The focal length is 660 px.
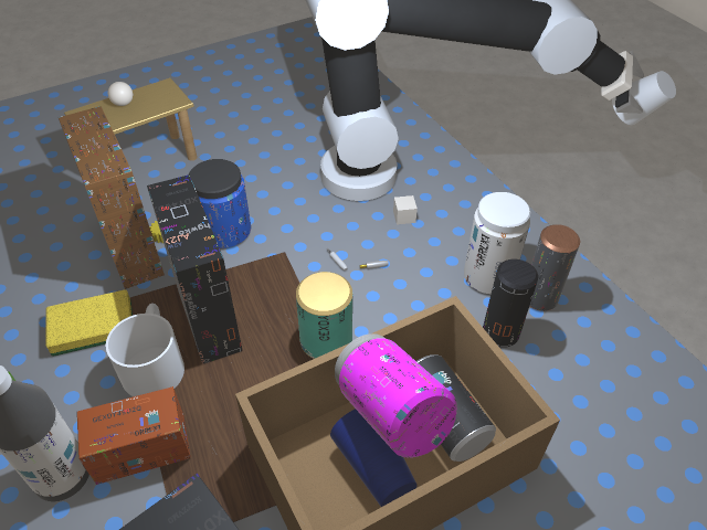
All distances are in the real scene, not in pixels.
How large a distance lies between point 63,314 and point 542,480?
683mm

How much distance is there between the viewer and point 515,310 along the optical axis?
87.0 centimetres

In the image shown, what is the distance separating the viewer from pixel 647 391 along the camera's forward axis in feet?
2.92

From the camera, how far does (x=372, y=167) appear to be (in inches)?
44.36

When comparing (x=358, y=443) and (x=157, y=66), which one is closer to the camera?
(x=358, y=443)

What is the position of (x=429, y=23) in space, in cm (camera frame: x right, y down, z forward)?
(11.1, -35.3, 96.8)

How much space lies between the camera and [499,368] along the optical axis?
785 millimetres

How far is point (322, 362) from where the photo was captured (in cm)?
77.3

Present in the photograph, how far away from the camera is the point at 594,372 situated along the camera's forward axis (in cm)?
90.9

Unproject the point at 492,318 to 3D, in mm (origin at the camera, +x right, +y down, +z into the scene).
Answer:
(189, 73, 903)

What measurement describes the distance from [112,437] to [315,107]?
0.79 metres

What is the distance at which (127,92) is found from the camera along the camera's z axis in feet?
3.62

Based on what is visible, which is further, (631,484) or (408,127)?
(408,127)

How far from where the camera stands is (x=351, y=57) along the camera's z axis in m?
0.96

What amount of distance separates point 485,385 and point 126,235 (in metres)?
0.53

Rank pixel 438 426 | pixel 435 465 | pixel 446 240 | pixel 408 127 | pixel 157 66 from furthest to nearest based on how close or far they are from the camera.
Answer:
1. pixel 157 66
2. pixel 408 127
3. pixel 446 240
4. pixel 435 465
5. pixel 438 426

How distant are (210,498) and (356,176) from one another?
1.942 ft
